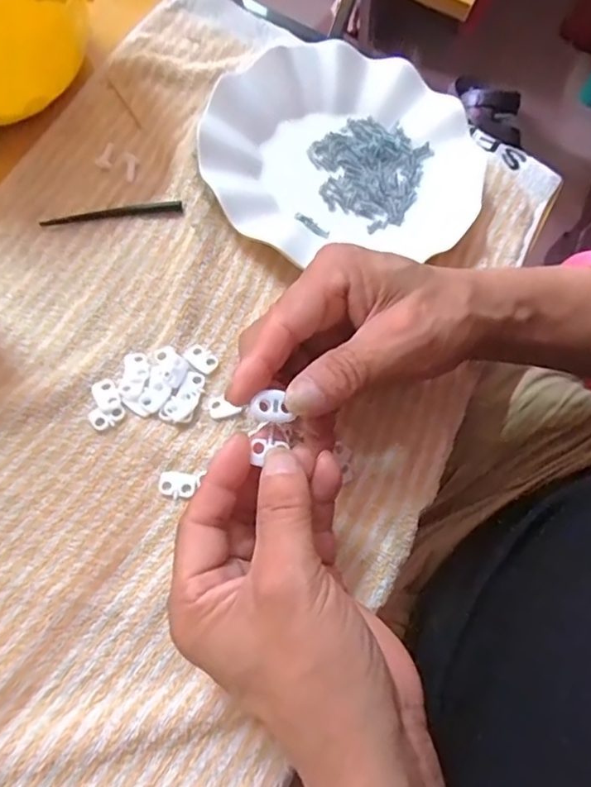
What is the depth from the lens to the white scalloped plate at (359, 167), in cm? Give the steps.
Opposite edges: (196, 156), (485, 156)
Actual size parallel to the image plane: about 19.2 cm
Apparent size = 485 - 196 = 289 px
Focal length: about 570 px
Depth = focal length * actual size / apparent size = 570 * 19.2 / 289 = 37.9 cm
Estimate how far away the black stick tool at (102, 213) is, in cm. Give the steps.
Opposite edges: (41, 221), (183, 206)
Actual size parallel to the image plane: about 8.8 cm
Apparent size = sqrt((183 - 41)^2 + (221 - 206)^2) = 143 px
Depth = focal length * actual size / apparent size = 570 * 8.8 / 143 = 35.1 cm
